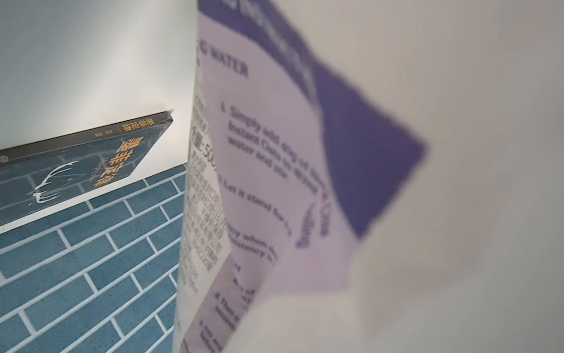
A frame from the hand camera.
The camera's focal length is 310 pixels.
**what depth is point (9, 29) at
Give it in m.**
0.161 meters

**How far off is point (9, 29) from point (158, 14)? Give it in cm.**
8.9 centimeters

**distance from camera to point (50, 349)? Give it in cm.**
45.1 centimeters

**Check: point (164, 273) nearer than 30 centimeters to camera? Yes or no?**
No

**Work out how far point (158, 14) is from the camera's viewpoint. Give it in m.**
0.221 meters

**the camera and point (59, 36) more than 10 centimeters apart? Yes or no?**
Yes

